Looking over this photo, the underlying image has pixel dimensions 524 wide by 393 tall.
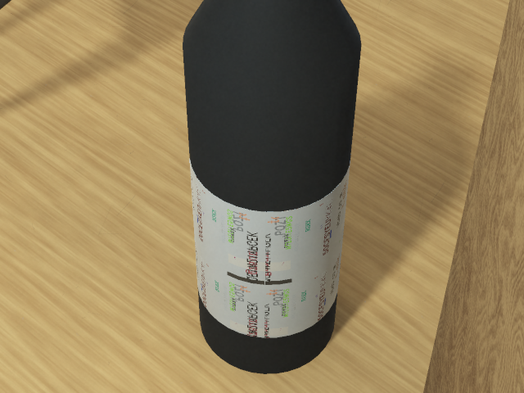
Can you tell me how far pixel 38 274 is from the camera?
0.730 metres

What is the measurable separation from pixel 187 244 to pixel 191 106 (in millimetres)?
221

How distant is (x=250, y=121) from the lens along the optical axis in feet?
1.694

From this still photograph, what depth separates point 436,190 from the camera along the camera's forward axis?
0.783 m

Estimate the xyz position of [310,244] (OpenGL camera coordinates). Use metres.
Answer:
(0.027, -0.026, -0.593)

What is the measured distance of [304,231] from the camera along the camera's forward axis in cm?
58.1

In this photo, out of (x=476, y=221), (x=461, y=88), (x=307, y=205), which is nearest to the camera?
(x=476, y=221)

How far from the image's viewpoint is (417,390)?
672 millimetres

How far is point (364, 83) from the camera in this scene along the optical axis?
2.817 ft

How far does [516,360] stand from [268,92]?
0.208 metres

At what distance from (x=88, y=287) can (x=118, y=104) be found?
17.7 centimetres

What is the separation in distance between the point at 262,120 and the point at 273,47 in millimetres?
37

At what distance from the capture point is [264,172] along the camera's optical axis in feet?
1.776

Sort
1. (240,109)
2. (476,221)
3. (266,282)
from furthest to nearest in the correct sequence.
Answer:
(266,282) → (240,109) → (476,221)

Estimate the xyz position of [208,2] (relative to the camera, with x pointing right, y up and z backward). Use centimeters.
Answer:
(-2.5, 9.2, -51.5)

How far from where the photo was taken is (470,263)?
0.462m

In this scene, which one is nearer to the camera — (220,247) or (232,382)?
(220,247)

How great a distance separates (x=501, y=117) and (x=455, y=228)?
1.177 ft

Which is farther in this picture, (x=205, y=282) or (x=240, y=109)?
(x=205, y=282)

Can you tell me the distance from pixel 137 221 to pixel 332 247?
7.69 inches

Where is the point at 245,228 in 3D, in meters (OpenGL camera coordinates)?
(-0.009, -0.017, -0.577)

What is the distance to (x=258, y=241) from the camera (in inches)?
22.94

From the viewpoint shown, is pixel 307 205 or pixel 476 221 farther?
pixel 307 205
